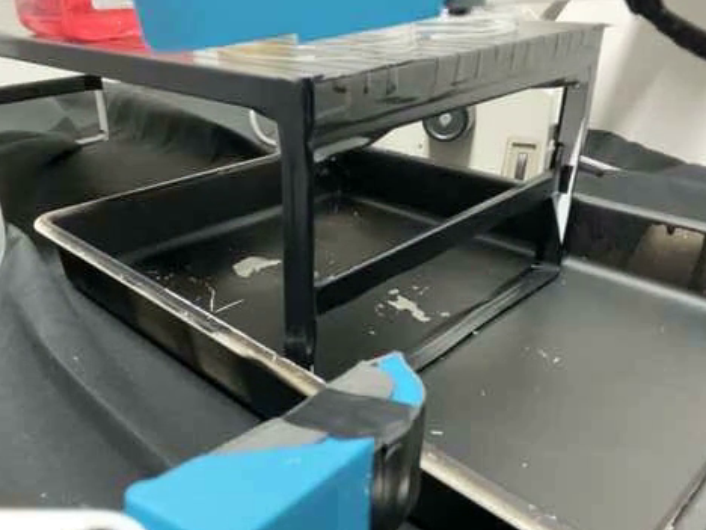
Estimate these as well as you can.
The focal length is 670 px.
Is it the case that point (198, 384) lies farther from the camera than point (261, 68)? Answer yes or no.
yes
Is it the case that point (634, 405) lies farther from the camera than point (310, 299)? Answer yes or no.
yes
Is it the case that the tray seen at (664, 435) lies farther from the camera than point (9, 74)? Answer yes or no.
no
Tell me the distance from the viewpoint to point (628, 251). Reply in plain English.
Measured from the camera, point (628, 251) is 422 millimeters away.
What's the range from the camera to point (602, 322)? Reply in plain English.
As far as I can tell, point (602, 322) is 384 millimeters from the camera.
